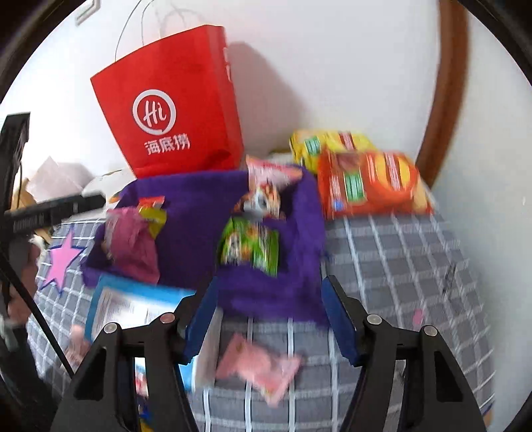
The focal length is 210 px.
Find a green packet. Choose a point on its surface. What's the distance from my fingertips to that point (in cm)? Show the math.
Where the fingertips would meet: at (271, 282), depth: about 12.9 cm
Green packet: at (246, 242), depth: about 21.5 cm
Forward = object depth - fingertip depth = 21.5 - 12.9 = 8.6 cm
Right of the fingertips: about -2.6 cm
Down from the fingertips: about -1.9 cm
Distance = sqrt(forward^2 + right^2 + down^2) = sqrt(8.6^2 + (-2.6)^2 + (-1.9)^2) = 9.2 cm
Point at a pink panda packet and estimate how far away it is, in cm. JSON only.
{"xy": [270, 372], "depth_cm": 16.2}
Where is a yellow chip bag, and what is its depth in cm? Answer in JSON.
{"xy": [307, 144], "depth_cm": 32.6}
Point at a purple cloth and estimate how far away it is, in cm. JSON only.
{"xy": [200, 201], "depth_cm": 31.6}
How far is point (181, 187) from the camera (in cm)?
32.4
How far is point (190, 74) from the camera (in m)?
0.210
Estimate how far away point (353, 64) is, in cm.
28.3
